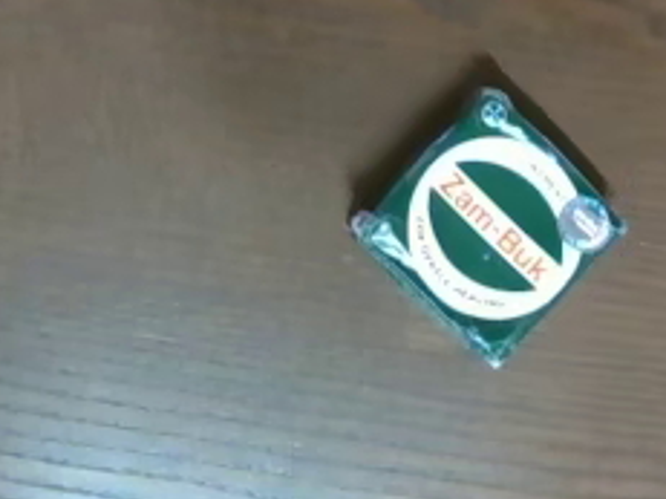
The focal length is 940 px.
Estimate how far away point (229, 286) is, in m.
0.30
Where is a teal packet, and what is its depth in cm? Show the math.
Pixel: (494, 223)
Edges: (421, 157), (562, 298)
Size in the image = √((562 − 421)² + (298 − 157)²) = 199 px
True size ≈ 6.2 cm
Depth = focal length × true size ÷ size in the image = 940 × 6.2 ÷ 199 = 29.3 cm
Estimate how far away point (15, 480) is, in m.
0.30
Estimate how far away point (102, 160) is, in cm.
29.9
